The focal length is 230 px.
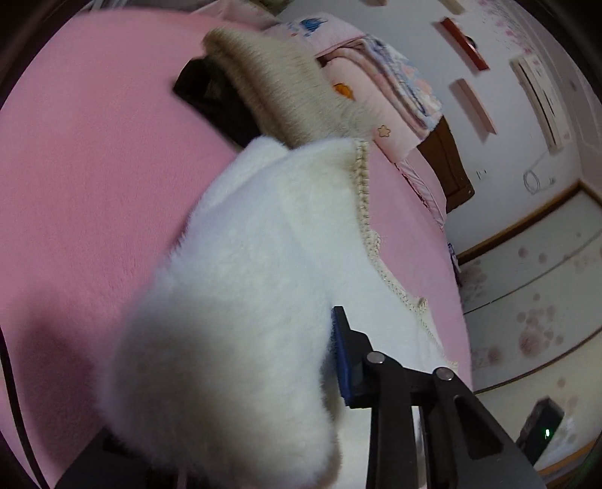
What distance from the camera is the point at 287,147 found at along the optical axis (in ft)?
0.742

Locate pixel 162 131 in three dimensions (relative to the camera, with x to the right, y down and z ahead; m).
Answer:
(-0.133, -0.118, 0.174)

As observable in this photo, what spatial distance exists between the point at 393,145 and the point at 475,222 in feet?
4.395

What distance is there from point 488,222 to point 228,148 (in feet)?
7.590

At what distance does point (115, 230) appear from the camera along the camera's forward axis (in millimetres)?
118

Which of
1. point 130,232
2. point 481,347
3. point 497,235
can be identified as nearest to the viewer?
point 130,232

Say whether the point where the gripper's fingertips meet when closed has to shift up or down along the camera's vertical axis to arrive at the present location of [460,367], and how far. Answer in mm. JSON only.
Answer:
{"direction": "down", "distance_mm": 321}

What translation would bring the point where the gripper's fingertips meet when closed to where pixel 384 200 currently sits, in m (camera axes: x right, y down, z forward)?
(0.227, -0.178, 0.461)

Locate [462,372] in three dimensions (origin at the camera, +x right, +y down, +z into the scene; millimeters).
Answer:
(526, 387, 543)

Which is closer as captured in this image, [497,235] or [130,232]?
[130,232]

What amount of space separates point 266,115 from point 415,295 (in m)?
0.442

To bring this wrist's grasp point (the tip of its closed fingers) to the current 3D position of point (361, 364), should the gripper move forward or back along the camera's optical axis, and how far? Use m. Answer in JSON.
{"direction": "back", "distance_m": 0.050}

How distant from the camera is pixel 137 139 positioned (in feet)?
0.492

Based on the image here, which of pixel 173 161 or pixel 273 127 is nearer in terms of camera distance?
pixel 173 161

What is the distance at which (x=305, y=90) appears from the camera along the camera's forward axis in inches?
8.98

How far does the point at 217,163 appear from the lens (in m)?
0.211

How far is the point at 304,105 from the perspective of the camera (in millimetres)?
214

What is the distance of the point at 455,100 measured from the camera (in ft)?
3.881

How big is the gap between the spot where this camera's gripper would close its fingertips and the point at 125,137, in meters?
0.204

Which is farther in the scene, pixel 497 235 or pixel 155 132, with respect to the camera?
pixel 497 235

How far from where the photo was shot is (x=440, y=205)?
4.535 feet

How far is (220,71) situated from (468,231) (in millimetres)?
2268

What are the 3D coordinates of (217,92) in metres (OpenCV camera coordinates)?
(-0.094, -0.182, 0.205)

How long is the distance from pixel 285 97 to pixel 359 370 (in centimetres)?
23.6

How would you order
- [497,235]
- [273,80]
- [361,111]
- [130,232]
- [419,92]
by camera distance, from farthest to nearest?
[497,235] → [419,92] → [361,111] → [273,80] → [130,232]

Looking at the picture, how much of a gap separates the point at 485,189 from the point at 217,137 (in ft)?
7.083

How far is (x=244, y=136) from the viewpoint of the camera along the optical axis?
0.237 metres
